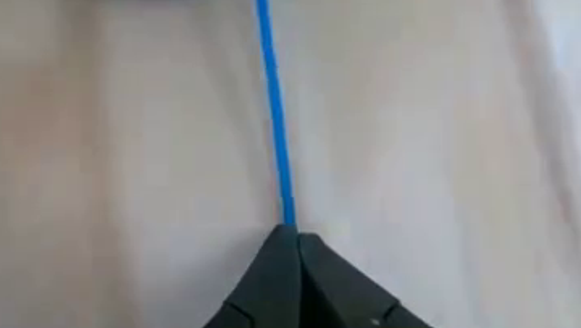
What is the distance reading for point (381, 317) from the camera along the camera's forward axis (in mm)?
71

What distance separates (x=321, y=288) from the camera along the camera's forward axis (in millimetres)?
81

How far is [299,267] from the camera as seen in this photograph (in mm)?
88

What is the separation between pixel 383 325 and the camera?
68 mm
